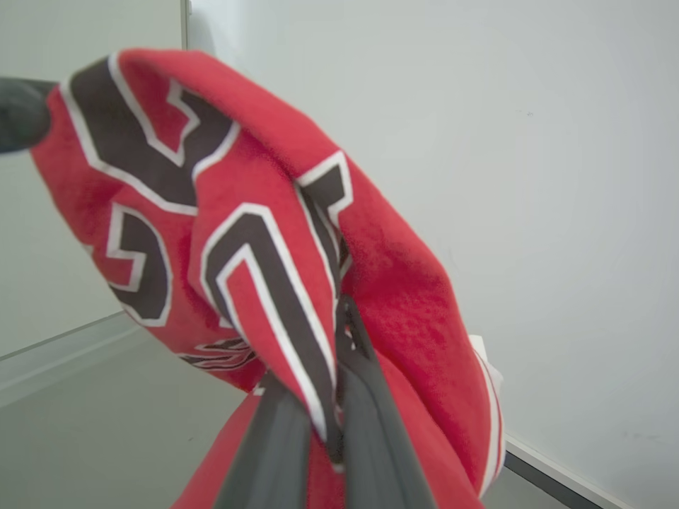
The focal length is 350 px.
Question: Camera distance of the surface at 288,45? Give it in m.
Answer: approximately 0.624 m

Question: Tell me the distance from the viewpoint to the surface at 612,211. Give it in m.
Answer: approximately 0.381 m

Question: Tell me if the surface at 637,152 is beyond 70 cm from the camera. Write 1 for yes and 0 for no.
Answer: 0

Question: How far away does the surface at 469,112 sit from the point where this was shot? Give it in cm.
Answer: approximately 46.5 cm

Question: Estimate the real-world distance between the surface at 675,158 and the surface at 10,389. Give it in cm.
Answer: approximately 96.4 cm

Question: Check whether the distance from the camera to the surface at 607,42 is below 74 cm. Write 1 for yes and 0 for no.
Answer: 1

